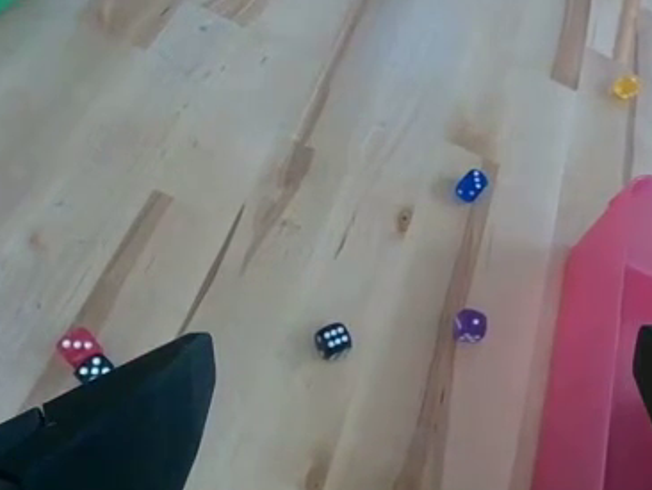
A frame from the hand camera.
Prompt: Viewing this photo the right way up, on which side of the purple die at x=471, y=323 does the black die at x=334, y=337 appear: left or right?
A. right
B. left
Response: B

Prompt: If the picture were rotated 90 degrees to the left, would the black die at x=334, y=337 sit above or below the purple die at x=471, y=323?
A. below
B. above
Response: A

